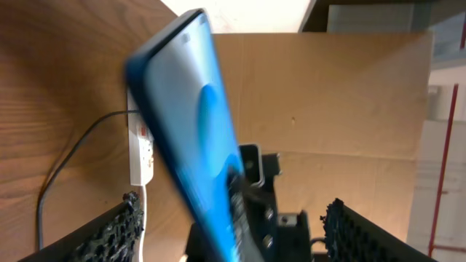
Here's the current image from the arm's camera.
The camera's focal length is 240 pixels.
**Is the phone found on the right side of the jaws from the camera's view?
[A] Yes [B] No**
[B]

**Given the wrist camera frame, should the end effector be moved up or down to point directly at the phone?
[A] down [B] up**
[B]

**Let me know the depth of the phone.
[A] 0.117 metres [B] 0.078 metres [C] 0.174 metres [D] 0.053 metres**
[B]

